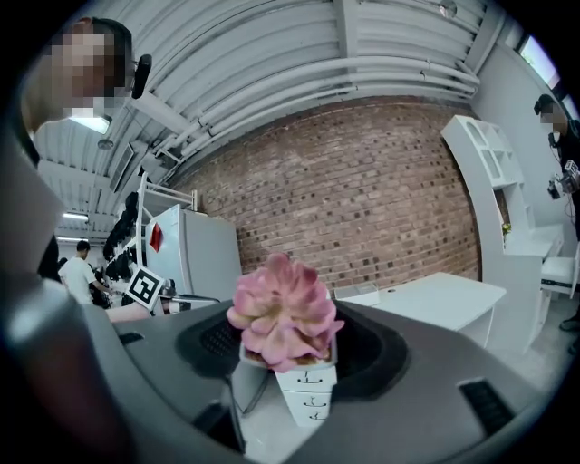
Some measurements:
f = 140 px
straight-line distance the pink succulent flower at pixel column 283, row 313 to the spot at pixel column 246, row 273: 120.4 cm
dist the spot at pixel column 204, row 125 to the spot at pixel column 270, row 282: 171.5 cm
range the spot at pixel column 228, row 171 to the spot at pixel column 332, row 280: 144.8 cm
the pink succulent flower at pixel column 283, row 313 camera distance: 6.7 cm
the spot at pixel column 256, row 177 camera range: 121.4 cm
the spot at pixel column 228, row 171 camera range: 131.7 cm
